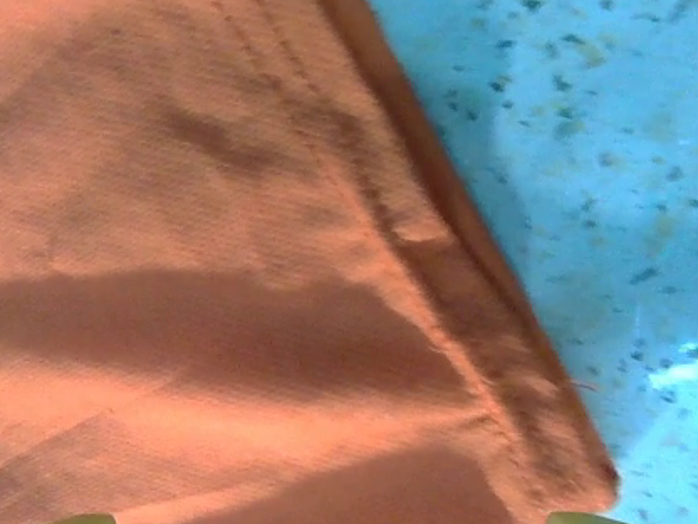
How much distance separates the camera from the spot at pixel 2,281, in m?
0.148 metres

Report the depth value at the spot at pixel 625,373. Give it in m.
0.124 metres

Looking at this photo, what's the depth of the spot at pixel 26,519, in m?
0.166 metres

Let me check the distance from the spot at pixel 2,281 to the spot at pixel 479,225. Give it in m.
0.107 metres

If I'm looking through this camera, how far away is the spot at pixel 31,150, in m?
0.138 metres

